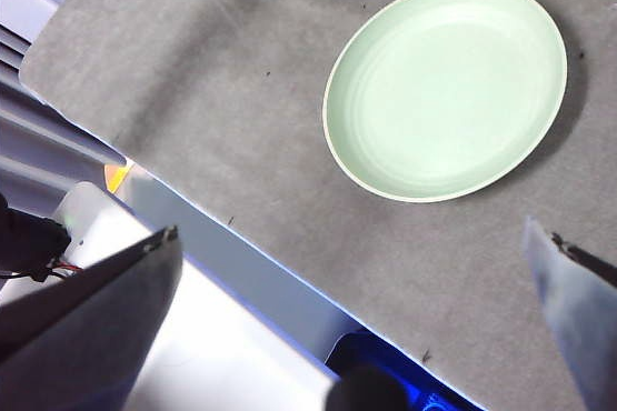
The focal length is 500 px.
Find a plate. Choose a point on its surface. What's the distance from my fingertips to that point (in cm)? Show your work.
Where the fingertips would meet: pixel (358, 239), depth ≈ 13.4 cm
Plate: pixel (445, 89), depth ≈ 41.3 cm
Ahead = object depth − fingertip depth = 41.3 − 13.4 = 27.9 cm
Right of the fingertips ≈ 7.1 cm
Down from the fingertips ≈ -7.0 cm
Total distance = √(ahead² + right² + down²) = √(27.9² + 7.1² + (-7.0)²) = 29.6 cm
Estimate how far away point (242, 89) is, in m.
0.522
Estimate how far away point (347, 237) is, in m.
0.402
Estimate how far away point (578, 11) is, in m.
0.388
